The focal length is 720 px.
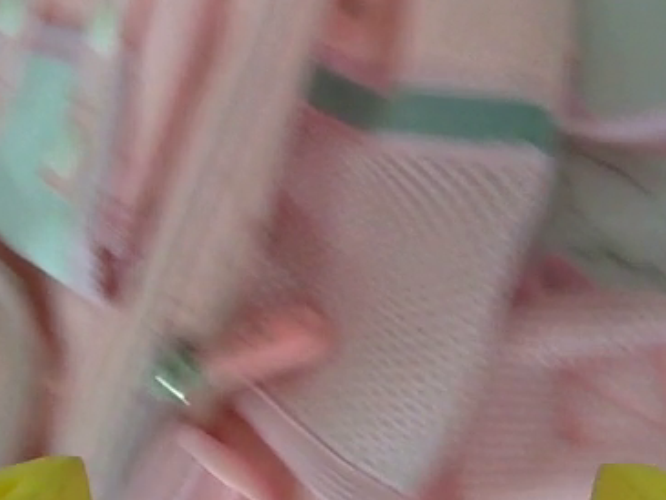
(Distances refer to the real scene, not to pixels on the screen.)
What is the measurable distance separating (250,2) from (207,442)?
10.5cm

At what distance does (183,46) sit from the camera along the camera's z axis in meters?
0.180

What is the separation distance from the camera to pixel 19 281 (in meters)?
0.206

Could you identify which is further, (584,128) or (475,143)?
(584,128)

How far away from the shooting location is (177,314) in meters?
0.173

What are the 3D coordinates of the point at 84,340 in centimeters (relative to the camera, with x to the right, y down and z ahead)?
(-6.3, 2.3, 18.4)

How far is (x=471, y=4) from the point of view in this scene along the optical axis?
0.153 metres

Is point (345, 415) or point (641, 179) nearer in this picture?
point (345, 415)

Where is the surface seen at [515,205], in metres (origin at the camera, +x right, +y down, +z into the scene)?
(0.038, -0.009, 0.150)

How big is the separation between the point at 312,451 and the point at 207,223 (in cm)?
6.0

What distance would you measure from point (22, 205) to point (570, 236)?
0.513ft

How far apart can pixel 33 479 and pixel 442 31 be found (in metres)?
0.120

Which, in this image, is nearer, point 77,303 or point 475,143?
point 475,143

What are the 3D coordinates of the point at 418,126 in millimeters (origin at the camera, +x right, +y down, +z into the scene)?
(19, -28, 159)

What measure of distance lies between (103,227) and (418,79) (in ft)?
0.291

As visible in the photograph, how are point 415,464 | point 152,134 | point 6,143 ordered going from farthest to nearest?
point 6,143 → point 152,134 → point 415,464

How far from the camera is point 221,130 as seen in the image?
173 mm

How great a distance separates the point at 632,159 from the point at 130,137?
0.137 meters

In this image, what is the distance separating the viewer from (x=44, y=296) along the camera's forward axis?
0.650ft

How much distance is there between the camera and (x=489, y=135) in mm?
152

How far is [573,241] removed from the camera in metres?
0.202

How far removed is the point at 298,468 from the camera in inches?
5.97

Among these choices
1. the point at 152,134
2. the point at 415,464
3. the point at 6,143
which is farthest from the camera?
the point at 6,143
